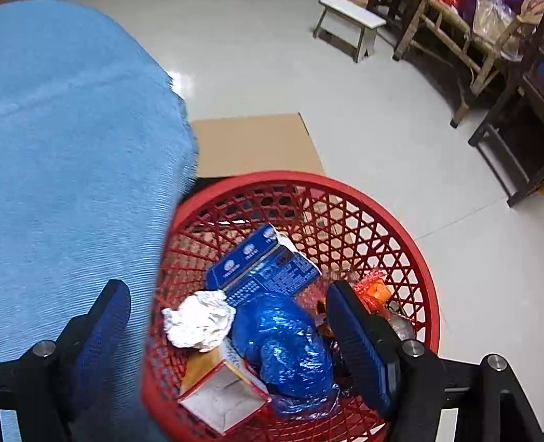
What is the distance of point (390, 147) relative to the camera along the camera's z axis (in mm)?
1139

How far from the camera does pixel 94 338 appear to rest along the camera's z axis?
3.03 inches

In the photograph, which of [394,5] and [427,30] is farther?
[394,5]

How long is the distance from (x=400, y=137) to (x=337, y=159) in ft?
1.135

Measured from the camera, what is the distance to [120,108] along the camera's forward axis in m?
0.217

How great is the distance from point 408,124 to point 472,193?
39.6 centimetres

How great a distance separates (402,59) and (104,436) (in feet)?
6.277

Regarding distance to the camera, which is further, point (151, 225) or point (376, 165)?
point (376, 165)

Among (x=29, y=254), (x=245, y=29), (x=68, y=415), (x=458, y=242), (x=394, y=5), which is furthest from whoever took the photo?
(x=394, y=5)

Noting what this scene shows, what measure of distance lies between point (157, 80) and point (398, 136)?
1132 millimetres

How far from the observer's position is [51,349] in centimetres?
6.4

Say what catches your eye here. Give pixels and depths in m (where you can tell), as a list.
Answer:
- blue carton [263,266]: 0.284 m
- crumpled white paper wad [198,320]: 0.246 m
- blue plastic bag [289,349]: 0.230 m
- open white-and-orange box [224,396]: 0.210 m
- red mesh basket [408,260]

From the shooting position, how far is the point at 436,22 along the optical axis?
3.902 feet

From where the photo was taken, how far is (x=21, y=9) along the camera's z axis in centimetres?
30.0

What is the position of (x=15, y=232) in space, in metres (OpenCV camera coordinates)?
(-0.161, 0.010, 0.154)

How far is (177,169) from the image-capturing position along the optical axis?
0.214m

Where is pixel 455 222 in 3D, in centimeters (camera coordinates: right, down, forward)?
(67.6, 1.4, 103.1)

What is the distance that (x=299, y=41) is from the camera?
1415 mm
